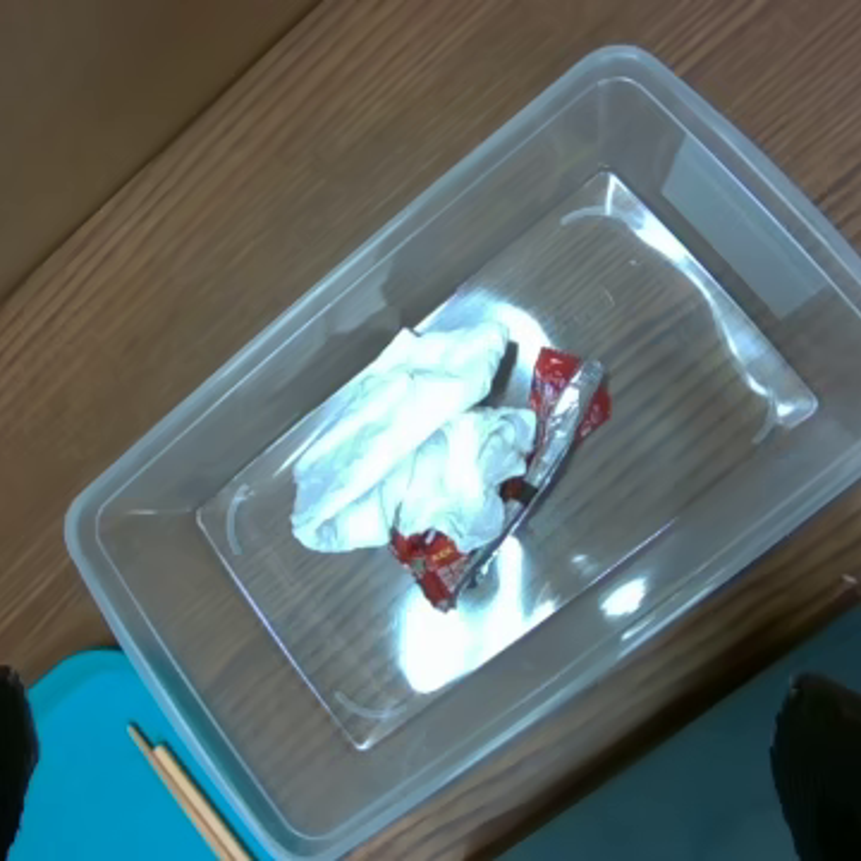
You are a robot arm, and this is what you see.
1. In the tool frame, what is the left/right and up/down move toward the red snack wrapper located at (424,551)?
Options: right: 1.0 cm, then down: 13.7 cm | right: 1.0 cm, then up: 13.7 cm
right: 1.0 cm, then down: 13.7 cm
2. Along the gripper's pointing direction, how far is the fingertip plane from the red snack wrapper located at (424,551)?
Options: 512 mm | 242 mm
242 mm
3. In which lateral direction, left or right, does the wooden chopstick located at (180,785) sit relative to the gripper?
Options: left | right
left
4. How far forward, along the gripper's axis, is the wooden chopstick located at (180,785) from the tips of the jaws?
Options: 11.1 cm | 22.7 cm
22.7 cm
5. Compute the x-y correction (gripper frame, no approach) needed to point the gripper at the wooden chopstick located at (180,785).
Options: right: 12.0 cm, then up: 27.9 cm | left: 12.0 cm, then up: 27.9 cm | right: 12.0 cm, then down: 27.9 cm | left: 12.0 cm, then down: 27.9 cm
left: 12.0 cm, then down: 27.9 cm
